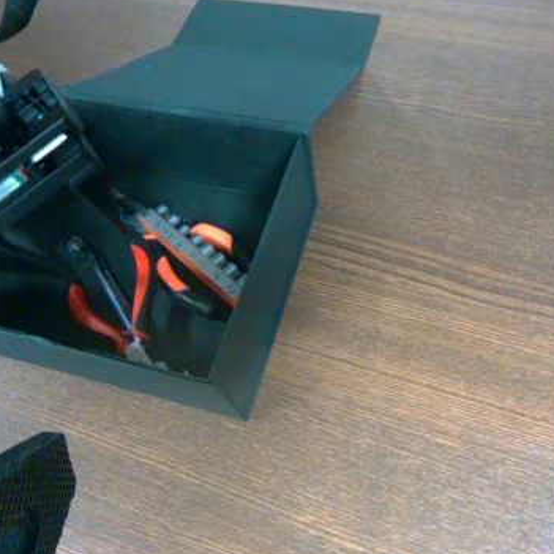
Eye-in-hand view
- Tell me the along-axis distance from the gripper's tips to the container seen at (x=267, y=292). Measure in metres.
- 0.222 m
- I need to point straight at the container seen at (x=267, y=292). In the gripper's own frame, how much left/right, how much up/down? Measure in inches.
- Left 1.3 in, down 3.0 in
